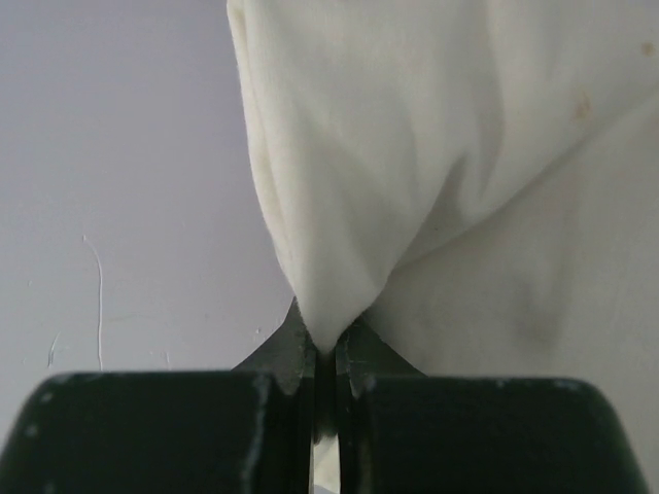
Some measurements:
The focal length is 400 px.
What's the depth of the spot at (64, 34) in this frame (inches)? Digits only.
6.7
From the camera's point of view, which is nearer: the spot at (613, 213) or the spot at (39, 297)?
spot at (613, 213)
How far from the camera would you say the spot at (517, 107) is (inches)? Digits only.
5.7
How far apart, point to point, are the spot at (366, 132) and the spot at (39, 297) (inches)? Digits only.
6.6
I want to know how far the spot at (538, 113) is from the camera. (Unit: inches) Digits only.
5.7
